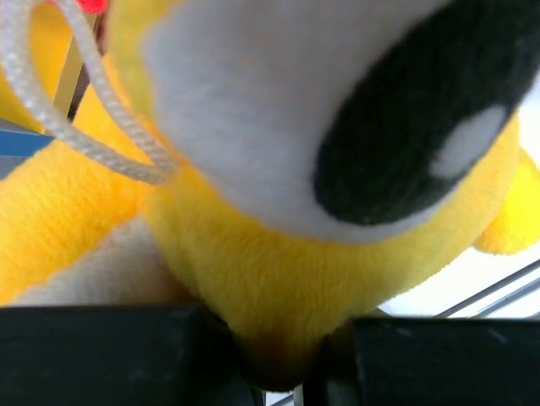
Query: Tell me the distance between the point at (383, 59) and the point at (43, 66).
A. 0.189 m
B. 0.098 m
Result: A.
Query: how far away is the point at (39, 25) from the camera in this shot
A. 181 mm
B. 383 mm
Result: A.
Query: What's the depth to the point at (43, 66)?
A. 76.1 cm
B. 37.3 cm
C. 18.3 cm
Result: C.
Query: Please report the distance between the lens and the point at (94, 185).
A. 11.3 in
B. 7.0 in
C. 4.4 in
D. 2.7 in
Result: D.
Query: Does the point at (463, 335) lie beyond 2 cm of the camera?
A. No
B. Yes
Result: B.
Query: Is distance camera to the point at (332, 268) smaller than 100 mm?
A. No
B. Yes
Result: B.
